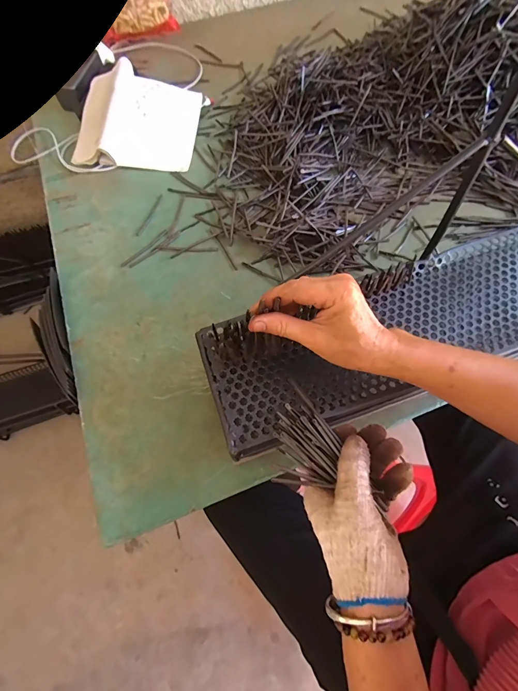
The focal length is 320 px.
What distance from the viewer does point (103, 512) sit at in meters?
0.364

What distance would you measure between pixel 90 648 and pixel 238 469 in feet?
2.604

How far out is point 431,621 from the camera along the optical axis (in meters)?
0.332

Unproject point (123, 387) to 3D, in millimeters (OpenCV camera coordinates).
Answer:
(-181, 55, 432)

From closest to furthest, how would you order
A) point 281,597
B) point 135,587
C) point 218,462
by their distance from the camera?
1. point 218,462
2. point 281,597
3. point 135,587

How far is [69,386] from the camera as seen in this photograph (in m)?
0.421

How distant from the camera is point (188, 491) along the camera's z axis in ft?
1.222

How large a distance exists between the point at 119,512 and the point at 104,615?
70.2cm

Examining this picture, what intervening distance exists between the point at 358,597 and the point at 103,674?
908mm

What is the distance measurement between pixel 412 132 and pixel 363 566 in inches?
27.50

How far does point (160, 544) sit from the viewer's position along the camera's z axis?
869 millimetres

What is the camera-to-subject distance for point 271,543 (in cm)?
45.4

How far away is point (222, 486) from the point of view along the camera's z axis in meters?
0.374

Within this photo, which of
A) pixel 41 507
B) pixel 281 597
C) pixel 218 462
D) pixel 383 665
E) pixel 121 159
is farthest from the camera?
pixel 41 507

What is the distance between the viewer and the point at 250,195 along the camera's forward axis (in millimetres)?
575

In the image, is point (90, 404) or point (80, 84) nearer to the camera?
point (90, 404)

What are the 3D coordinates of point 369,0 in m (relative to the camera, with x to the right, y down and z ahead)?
(0.291, -0.909, 0.854)

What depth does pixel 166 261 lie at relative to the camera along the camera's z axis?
521 mm

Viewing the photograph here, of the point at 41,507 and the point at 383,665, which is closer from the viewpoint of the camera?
the point at 383,665

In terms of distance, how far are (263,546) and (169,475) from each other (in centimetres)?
18.5

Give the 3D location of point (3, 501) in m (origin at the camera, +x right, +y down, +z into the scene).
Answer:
(-0.749, 0.457, 0.949)

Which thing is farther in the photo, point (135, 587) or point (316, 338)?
point (135, 587)

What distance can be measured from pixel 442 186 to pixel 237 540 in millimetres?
673
